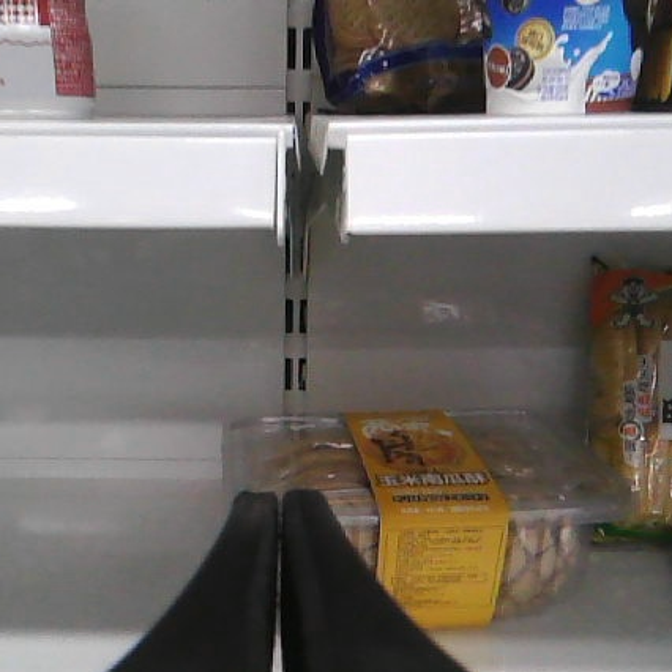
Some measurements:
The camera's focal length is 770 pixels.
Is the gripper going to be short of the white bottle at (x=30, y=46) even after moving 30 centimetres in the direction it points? No
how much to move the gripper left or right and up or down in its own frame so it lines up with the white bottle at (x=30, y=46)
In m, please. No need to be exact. Shift 0.10 metres to the left and 0.08 metres up.
